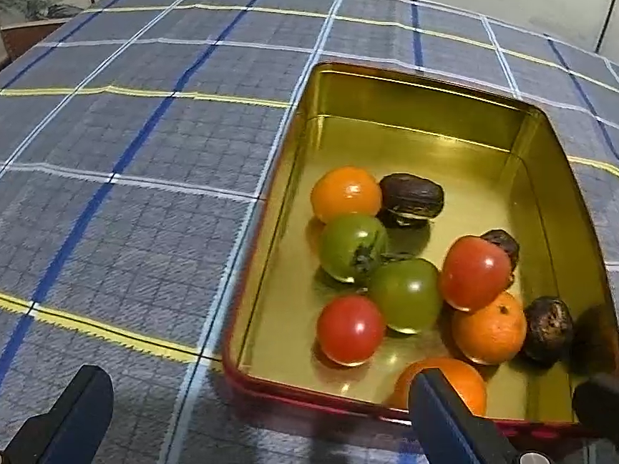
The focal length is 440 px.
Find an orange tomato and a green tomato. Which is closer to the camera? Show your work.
Orange tomato: at (342, 191), depth ≈ 23.2 cm
Green tomato: at (354, 240), depth ≈ 20.6 cm
Compare the depths: 20.6 < 23.2
Answer: green tomato
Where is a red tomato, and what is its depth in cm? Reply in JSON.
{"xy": [477, 269], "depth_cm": 17.3}
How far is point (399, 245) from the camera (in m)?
0.244
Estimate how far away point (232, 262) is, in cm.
24.1
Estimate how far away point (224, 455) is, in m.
0.176
